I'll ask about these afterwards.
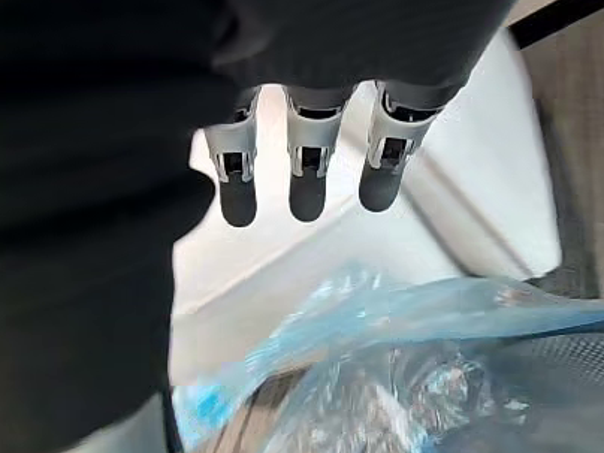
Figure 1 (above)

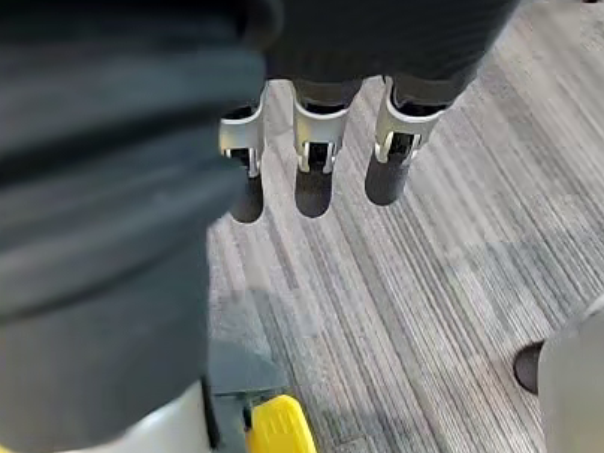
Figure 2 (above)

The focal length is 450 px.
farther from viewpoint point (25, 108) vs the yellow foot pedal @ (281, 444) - the yellow foot pedal @ (281, 444)
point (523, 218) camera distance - 57 centimetres
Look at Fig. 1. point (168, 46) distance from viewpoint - 5 centimetres
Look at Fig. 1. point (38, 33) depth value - 4 centimetres
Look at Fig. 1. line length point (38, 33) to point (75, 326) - 3 centimetres
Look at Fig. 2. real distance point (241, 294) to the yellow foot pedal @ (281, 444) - 23 centimetres
